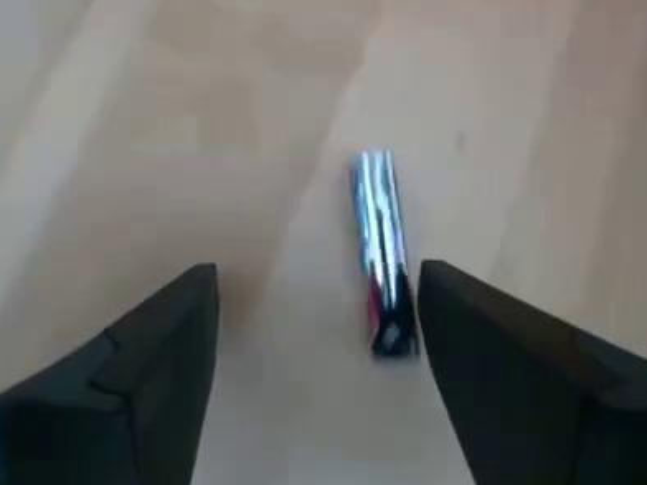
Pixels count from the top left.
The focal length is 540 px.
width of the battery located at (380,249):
1.0 cm
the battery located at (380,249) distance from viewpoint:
11.9 cm
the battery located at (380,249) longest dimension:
4.6 cm
